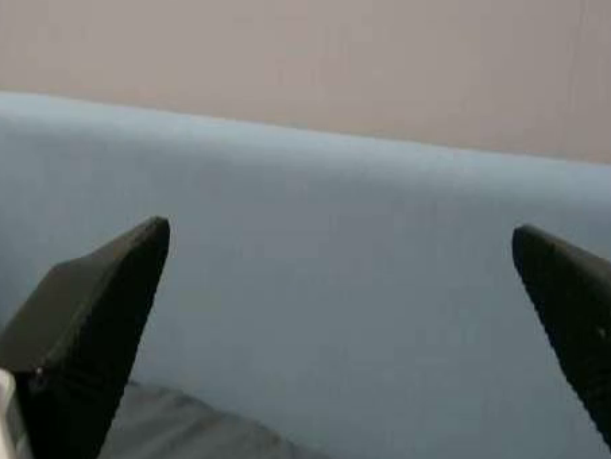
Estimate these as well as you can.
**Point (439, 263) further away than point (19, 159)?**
No.

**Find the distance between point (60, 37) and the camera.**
Maybe 0.919 meters.

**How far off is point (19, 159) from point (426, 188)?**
Around 0.764 meters, point to point.

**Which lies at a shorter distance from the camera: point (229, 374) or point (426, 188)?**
Point (426, 188).

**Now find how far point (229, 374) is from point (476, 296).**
It comes to 0.421 meters.

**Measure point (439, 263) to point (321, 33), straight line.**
About 0.354 meters apart.

